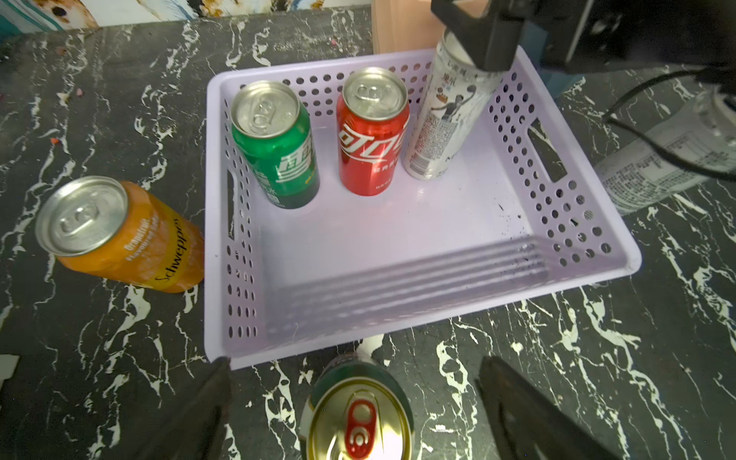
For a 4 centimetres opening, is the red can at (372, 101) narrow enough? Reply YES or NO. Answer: NO
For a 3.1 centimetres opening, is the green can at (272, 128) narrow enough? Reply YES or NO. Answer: NO
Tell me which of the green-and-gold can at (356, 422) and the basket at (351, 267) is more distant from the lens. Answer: the basket
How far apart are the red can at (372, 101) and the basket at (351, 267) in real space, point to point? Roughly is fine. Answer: 15 centimetres
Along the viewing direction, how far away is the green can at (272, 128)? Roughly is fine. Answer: 20 centimetres
